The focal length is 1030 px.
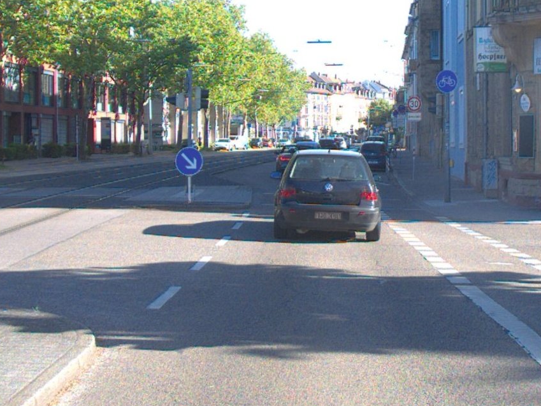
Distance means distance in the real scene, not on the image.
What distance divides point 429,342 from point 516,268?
530 centimetres

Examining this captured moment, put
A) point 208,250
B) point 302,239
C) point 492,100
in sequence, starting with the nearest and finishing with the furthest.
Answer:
point 208,250 → point 302,239 → point 492,100

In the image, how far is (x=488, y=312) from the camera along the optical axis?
9.50 metres

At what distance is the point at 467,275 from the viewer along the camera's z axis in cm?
1241

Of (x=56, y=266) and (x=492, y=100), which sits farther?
(x=492, y=100)

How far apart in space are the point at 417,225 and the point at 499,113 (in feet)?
30.9

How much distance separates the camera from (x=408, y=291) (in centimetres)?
1095

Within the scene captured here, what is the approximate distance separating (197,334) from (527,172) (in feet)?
56.8

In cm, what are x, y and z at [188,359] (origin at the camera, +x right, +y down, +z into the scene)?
(-57, 104, 736)

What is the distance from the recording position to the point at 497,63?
24.8 m

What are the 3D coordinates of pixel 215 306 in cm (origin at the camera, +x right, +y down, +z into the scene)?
(-51, 91, 964)

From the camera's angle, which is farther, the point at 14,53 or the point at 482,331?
the point at 14,53

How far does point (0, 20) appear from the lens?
179 feet

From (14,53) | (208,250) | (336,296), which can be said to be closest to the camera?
(336,296)

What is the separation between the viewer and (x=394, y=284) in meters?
11.5

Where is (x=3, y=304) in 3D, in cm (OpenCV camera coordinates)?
(-239, 87, 954)

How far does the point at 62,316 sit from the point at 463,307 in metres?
3.67

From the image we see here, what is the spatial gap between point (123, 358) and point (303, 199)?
27.6 feet

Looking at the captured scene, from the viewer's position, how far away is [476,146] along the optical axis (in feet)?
111

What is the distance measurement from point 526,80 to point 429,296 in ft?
47.8

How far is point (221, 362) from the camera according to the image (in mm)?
7266

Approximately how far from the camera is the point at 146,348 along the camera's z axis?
772 cm

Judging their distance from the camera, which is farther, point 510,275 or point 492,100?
point 492,100
